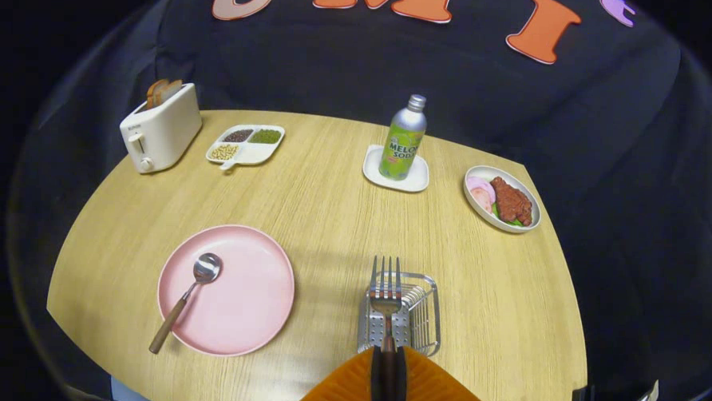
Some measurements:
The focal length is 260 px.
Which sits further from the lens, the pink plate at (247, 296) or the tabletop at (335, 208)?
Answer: The tabletop.
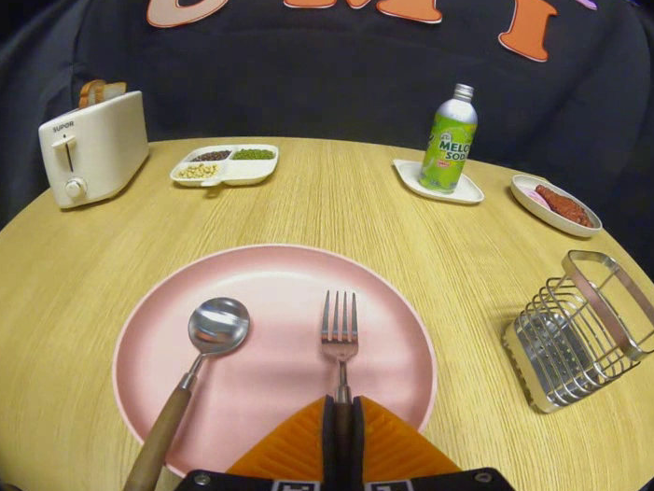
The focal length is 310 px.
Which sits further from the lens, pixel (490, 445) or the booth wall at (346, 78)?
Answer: The booth wall at (346, 78).
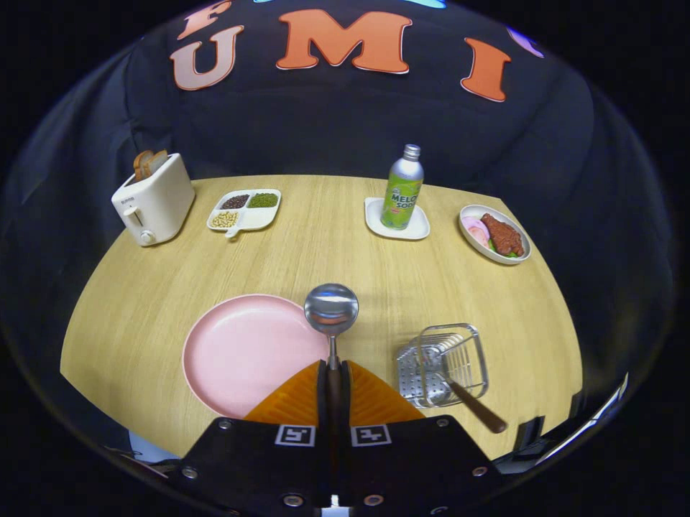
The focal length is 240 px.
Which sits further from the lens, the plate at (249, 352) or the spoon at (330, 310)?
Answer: The plate.
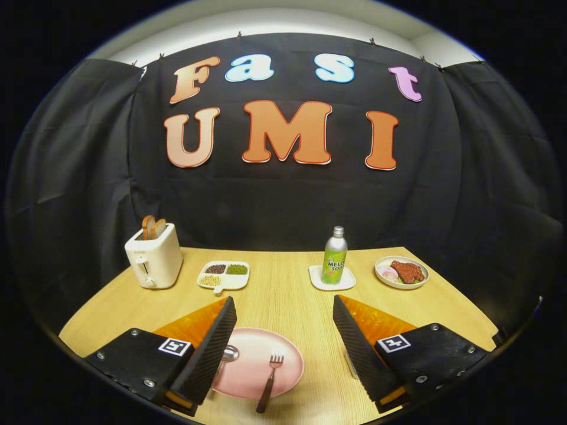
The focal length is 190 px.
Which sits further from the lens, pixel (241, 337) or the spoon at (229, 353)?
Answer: Pixel (241, 337).
